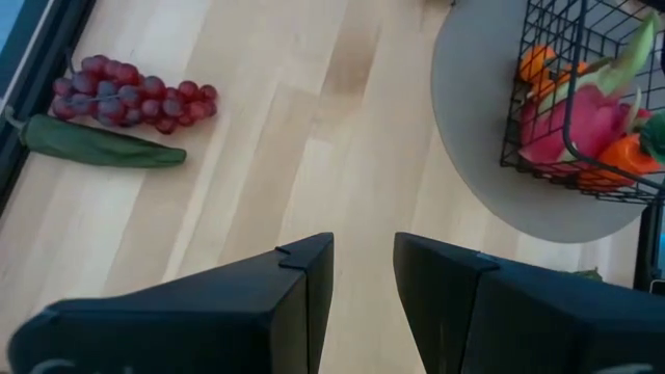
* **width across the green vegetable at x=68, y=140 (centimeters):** 3.2
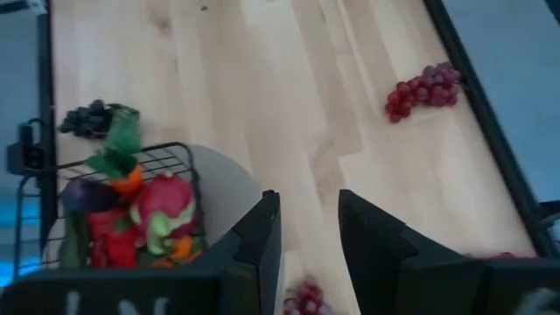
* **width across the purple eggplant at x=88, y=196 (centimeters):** 3.6
